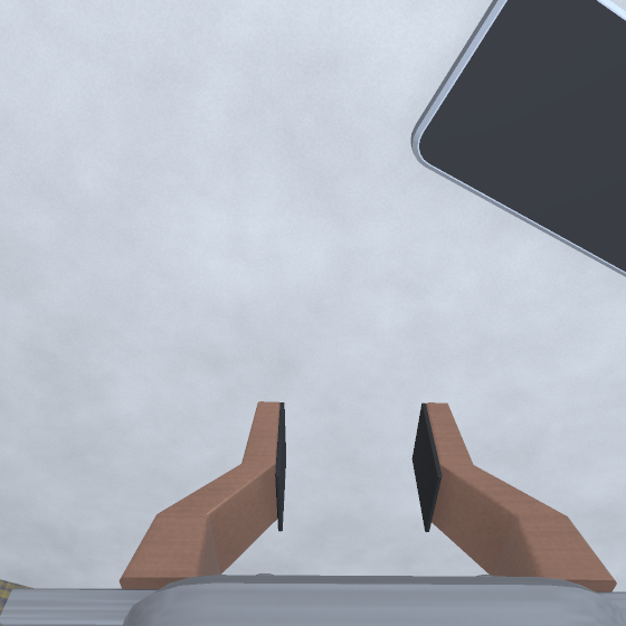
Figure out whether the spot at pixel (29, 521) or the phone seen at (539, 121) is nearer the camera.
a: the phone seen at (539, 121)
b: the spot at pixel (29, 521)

a: the phone seen at (539, 121)

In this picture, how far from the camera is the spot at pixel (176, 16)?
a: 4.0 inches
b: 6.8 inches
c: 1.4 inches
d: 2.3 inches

b: 6.8 inches

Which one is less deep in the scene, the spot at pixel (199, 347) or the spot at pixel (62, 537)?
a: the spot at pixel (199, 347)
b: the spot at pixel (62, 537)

a: the spot at pixel (199, 347)

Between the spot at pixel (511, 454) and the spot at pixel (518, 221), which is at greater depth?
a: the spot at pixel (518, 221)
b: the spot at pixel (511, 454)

b: the spot at pixel (511, 454)

